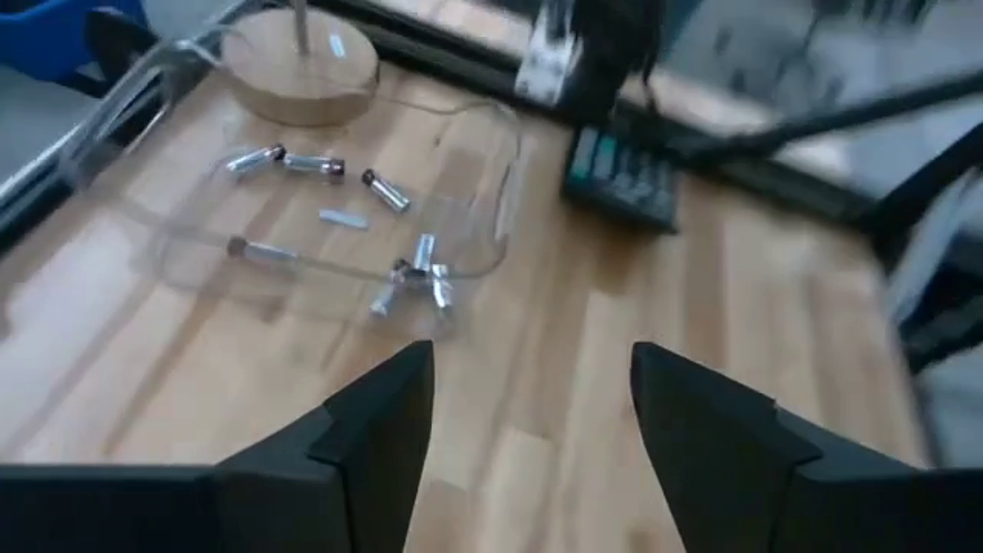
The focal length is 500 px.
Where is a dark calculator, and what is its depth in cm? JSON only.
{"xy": [622, 169], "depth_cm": 50.2}
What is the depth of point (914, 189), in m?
0.520
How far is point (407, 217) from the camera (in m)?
0.436
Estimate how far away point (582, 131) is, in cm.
53.2
